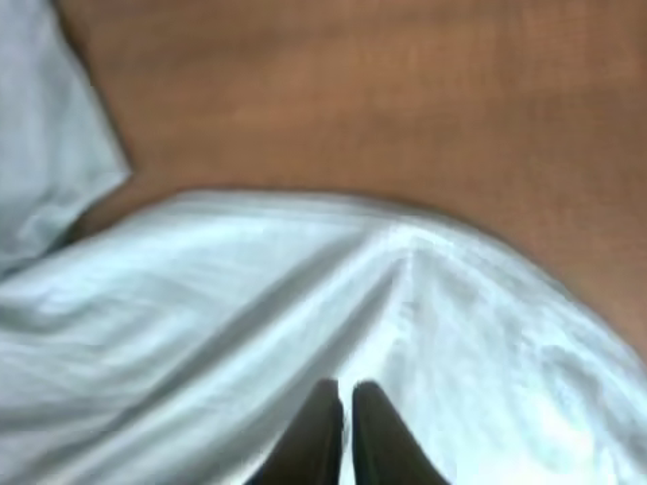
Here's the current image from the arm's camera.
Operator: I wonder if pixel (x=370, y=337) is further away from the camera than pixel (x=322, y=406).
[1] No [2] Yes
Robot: 2
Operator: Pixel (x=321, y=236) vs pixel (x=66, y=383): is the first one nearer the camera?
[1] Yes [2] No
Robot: 1
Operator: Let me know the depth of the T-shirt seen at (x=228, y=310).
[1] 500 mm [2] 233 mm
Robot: 2
